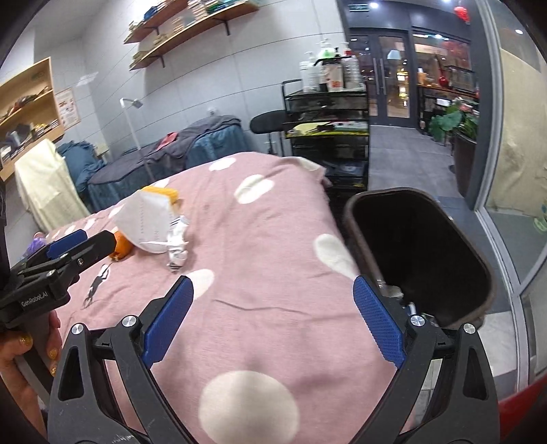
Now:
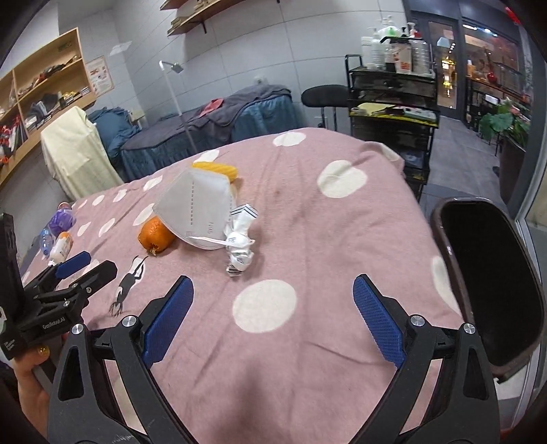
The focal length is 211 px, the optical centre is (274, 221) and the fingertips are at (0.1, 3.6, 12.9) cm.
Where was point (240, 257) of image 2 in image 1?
[176, 253]
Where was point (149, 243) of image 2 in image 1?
[112, 251]
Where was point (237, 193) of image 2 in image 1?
[178, 210]
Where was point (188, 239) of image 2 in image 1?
[141, 245]
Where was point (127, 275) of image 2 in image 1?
[97, 278]
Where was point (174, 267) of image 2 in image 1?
[131, 267]
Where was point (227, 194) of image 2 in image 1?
[167, 209]
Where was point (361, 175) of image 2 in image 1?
[269, 183]
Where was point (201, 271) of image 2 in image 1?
[150, 269]
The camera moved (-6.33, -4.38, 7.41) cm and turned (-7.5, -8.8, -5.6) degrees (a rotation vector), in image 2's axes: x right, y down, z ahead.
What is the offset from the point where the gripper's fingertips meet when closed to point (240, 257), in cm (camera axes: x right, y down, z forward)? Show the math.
Match in image 1: (176, 253)
Lens distortion: small
With the camera's turn undone = (176, 253) rotated by (7.5, 8.8, 5.6) degrees = (213, 217)
Disparity in y = 217 - 257 = -40 px
Pixels from centre = 217 - 221 = -4 px
Depth = (focal length * move down - pixels from centre * move ahead) / disparity = (211 * (-4.38) - (-4) * 7.41) / (-40) = (-924.18 - (-29.64)) / (-40) = -894.54 / (-40) = 22.4 cm
Right of the camera = (x - centre x) * depth / focal length = (240 - 274) * 22.4 / 211 = -3.6 cm
Down from the camera = (y - centre y) * depth / focal length = (257 - 221) * 22.4 / 211 = 3.8 cm
From the fingertips = (right, down, depth) - fingertips = (-3.6, 3.8, 22.4) - (0.1, 3.6, 12.9) = (-3.7, 0.2, 9.5) cm
Between the fingers? no
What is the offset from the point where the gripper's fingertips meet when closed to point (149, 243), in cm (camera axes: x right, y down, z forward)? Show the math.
Match in image 1: (112, 251)
Lens distortion: large, but it mostly cancels out here
With the camera's turn undone = (112, 251) rotated by (7.5, 8.8, 5.6) degrees = (158, 209)
Disparity in y = 209 - 243 = -34 px
Pixels from centre = 209 - 221 = -12 px
Depth = (focal length * move down - pixels from centre * move ahead) / disparity = (211 * (-4.38) - (-12) * 7.41) / (-34) = (-924.18 - (-88.92)) / (-34) = -835.26 / (-34) = 24.6 cm
Right of the camera: about -16.7 cm
Down from the camera: about 3.0 cm
From the fingertips = (right, down, depth) - fingertips = (-16.7, 3.0, 24.6) - (0.1, 3.6, 12.9) = (-16.8, -0.6, 11.7) cm
Between the fingers? no
